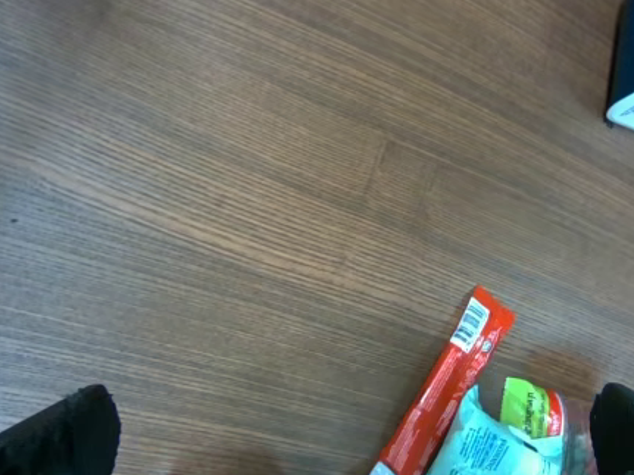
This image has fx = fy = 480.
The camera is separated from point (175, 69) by 260 mm.
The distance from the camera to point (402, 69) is 294 mm.
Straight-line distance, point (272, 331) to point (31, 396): 118 mm.
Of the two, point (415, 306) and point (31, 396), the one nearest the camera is point (31, 396).
